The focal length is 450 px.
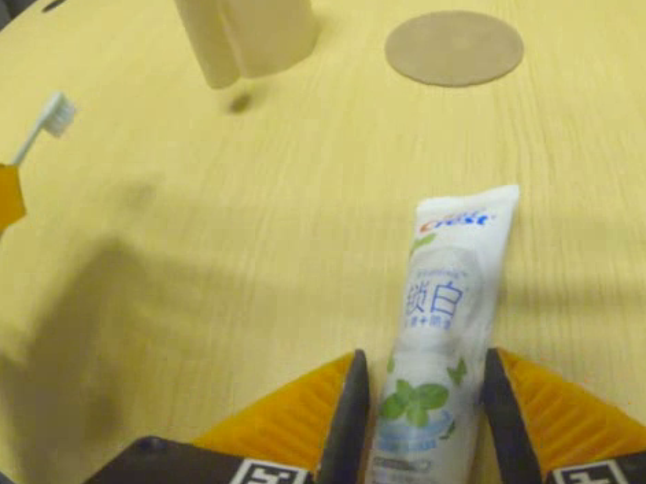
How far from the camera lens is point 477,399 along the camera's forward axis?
135 millimetres

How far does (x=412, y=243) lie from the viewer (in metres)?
0.185

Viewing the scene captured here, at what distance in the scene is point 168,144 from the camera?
25.8 cm

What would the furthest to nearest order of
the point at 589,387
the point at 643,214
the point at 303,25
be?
the point at 303,25, the point at 643,214, the point at 589,387

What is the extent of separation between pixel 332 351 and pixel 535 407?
0.278ft

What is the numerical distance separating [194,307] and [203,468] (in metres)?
0.120

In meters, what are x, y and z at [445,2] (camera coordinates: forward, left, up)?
(0.286, -0.087, 0.210)

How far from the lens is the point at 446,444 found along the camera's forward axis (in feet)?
0.402

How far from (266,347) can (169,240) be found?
8.3cm

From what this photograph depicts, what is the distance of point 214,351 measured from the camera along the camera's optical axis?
18.2 centimetres

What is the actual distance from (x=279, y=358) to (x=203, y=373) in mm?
35

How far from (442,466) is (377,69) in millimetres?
244

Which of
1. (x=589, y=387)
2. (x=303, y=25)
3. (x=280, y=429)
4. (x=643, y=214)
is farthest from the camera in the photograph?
(x=303, y=25)

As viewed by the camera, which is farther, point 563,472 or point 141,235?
point 141,235

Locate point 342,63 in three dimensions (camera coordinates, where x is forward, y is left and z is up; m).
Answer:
(0.265, -0.009, 0.129)

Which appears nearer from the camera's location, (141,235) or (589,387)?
(589,387)

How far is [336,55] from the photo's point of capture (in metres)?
0.271

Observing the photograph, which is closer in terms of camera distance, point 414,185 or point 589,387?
point 589,387

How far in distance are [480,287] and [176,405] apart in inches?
5.45

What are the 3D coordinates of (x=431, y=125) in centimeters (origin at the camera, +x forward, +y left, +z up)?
(21.9, -5.6, 6.9)

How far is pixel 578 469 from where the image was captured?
0.067 meters

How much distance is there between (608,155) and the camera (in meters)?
0.182

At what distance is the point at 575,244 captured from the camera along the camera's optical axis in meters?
0.166
